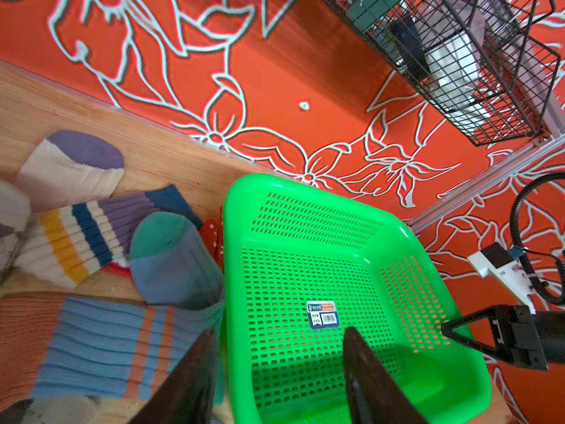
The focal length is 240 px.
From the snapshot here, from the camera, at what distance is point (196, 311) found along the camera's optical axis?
0.247m

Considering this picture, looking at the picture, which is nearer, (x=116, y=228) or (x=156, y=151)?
(x=116, y=228)

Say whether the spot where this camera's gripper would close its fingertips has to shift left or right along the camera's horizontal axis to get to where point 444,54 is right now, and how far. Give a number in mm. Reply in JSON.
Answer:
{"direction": "right", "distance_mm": 168}

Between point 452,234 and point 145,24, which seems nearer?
point 145,24

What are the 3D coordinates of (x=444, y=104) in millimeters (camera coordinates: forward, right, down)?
(306, 207, -129)

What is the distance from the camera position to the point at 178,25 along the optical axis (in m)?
0.300

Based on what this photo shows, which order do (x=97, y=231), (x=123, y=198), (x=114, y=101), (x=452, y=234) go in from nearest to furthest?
1. (x=97, y=231)
2. (x=123, y=198)
3. (x=114, y=101)
4. (x=452, y=234)

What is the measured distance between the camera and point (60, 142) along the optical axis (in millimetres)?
264

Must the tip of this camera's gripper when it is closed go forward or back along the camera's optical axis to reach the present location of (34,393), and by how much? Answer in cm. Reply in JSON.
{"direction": "forward", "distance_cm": 6.3}

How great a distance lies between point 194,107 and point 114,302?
296mm

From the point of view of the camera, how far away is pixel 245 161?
475 mm

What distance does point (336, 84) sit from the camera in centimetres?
40.5

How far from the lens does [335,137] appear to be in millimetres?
493

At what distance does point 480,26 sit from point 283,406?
1.419ft

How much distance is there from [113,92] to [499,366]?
3.132 ft

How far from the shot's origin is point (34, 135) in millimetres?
259

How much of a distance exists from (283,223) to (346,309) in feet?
0.529

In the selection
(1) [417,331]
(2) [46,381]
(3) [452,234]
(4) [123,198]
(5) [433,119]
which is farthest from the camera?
(3) [452,234]

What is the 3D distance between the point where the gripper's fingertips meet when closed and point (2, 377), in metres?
0.200

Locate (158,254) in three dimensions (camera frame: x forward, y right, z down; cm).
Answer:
(25.6, -13.5, 4.3)

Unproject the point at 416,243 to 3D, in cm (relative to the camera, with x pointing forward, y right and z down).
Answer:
(41.6, 22.9, 5.0)

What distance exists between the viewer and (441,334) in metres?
0.355

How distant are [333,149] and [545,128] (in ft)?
1.622

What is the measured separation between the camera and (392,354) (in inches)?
14.78

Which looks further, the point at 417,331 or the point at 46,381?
the point at 417,331

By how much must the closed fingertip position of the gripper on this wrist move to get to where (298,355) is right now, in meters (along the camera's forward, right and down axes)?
(0.186, 0.021, 0.109)

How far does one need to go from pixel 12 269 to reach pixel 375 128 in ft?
1.811
